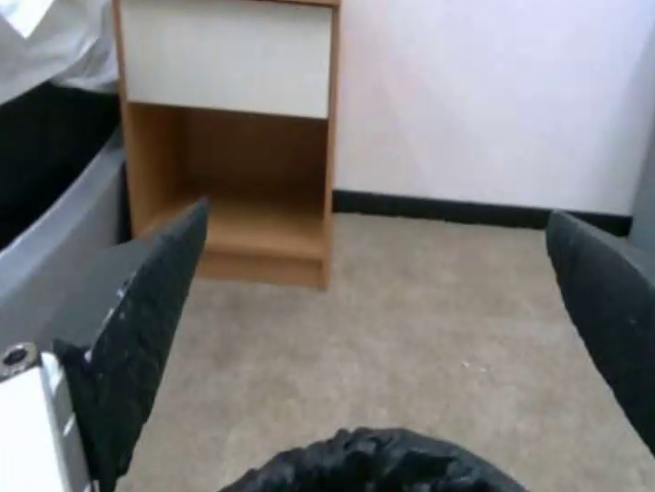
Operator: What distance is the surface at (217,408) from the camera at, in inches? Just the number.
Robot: 26.3
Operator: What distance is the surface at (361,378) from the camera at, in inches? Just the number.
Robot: 28.8
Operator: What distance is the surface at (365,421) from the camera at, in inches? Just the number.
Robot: 26.3
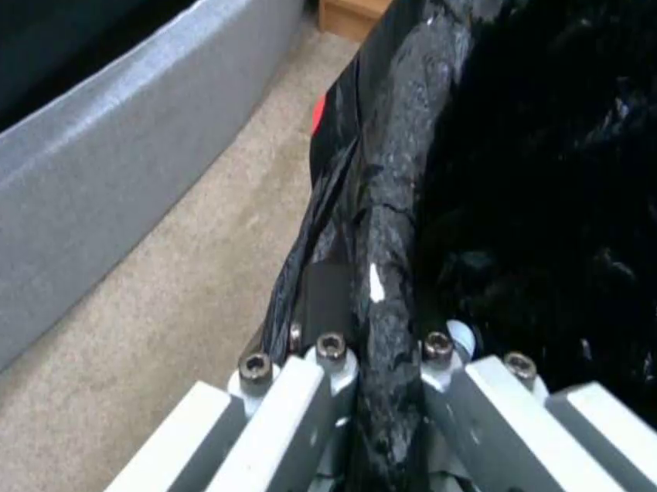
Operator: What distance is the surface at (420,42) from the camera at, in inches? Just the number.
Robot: 4.6
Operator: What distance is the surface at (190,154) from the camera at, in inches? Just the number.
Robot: 22.3
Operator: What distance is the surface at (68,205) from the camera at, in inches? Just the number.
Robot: 16.6
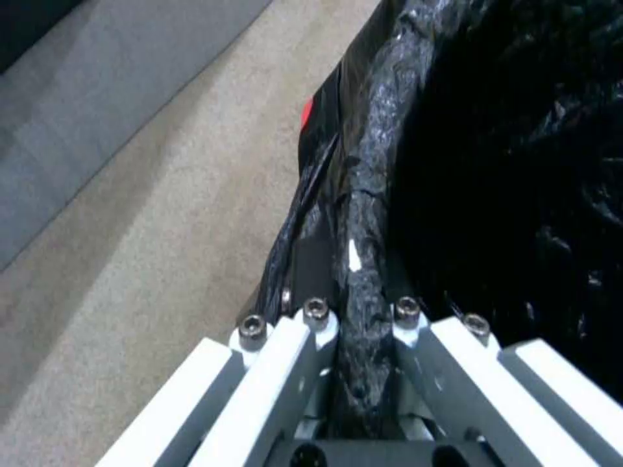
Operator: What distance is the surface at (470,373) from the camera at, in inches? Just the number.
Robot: 2.8
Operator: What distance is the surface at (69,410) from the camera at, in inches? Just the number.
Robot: 14.4
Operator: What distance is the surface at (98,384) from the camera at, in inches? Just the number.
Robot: 14.9
